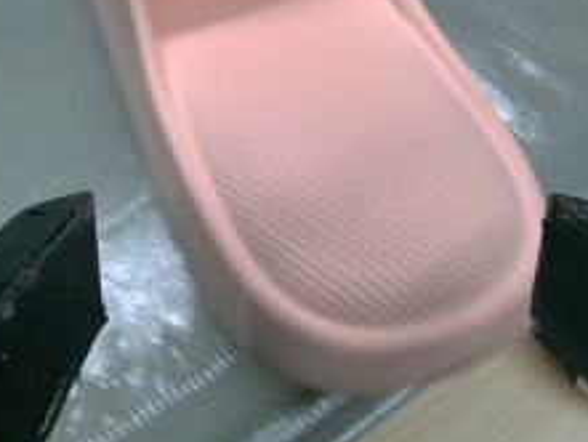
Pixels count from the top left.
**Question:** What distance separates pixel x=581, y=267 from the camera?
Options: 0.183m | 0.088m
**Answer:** 0.088m

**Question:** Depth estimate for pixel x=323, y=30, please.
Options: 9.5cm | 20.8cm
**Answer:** 20.8cm

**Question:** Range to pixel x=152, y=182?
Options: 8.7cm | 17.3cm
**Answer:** 17.3cm

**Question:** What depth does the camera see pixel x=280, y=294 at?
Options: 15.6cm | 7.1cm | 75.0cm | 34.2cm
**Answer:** 15.6cm

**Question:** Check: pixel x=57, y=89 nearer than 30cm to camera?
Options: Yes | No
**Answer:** Yes

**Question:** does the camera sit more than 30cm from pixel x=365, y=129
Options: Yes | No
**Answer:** No

